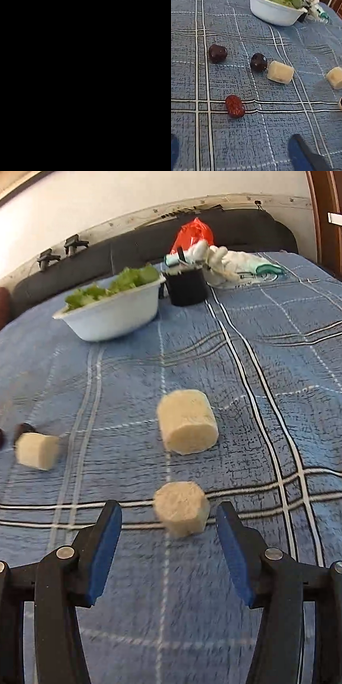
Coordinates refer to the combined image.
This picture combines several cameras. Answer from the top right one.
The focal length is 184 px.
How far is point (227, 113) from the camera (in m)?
0.223
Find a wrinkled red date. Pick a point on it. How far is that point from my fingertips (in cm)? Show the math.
Where the fingertips would meet: at (233, 134), depth ≈ 13.1 cm
Wrinkled red date: at (235, 107), depth ≈ 21.4 cm
Forward = object depth - fingertip depth = 21.4 - 13.1 = 8.3 cm
Right of the fingertips ≈ 0.2 cm
Down from the fingertips ≈ -1.2 cm
Straight-line distance = √(forward² + right² + down²) = √(8.3² + 0.2² + (-1.2)²) = 8.4 cm
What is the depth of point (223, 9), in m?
0.399
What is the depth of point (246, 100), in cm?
24.2
